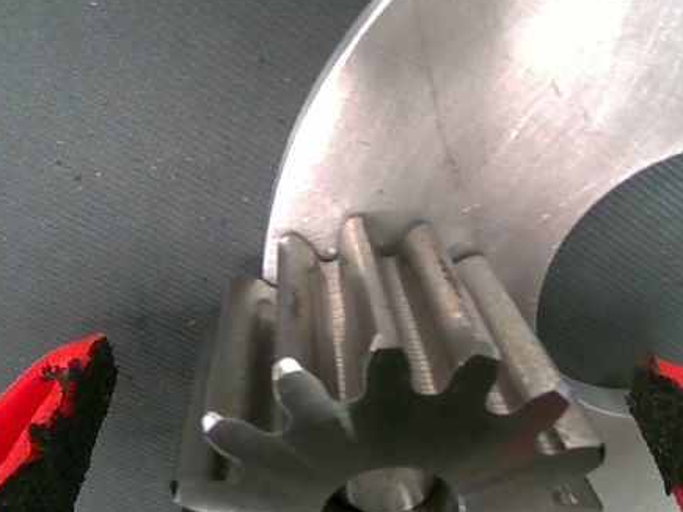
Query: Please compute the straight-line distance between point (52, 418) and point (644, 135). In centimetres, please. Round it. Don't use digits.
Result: nine centimetres
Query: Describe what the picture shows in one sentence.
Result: A silvery metal gear sits against a flat, rounded metal plate with a hole in it on a dark textured surface, with red and black gripper fingers at the left and right edges.
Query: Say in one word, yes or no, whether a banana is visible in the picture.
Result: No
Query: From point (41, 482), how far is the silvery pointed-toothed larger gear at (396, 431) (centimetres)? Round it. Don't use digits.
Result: four centimetres
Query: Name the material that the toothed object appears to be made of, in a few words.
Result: Silvery metal, possibly steel
